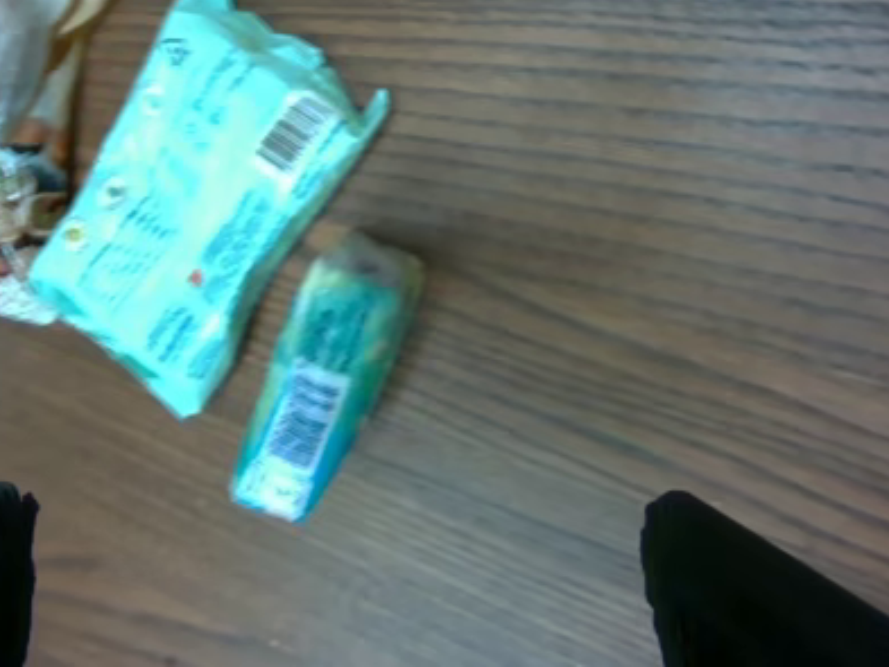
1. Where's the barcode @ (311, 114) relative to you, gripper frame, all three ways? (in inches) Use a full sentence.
The gripper-frame move from the fingertips to the barcode @ (311, 114) is 0.6 in to the left, 0.7 in up and 5.7 in forward.
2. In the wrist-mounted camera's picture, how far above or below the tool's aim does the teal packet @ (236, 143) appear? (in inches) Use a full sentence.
To bring the jaws onto the teal packet @ (236, 143) vertically in the wrist view, the gripper should travel 0.4 in up.
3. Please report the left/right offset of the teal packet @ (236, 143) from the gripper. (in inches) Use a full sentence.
The side-to-side move that centers the gripper on the teal packet @ (236, 143) is 1.5 in to the left.
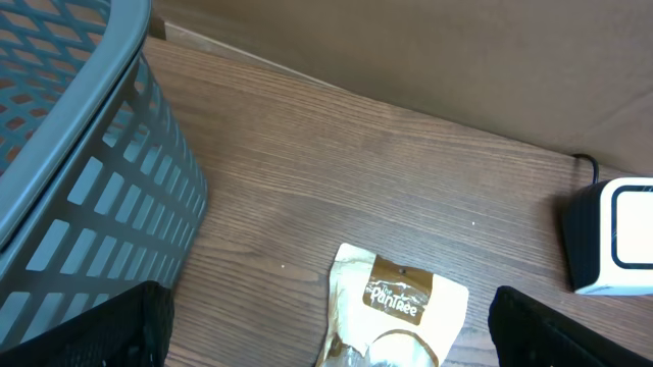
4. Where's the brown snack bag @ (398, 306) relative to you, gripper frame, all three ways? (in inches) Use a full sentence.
The gripper-frame move from the fingertips to the brown snack bag is 3.0 in to the right, 8.0 in down and 7.5 in forward.
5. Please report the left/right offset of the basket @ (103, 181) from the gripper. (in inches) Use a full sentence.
The side-to-side move that centers the gripper on the basket is 5.0 in to the left.
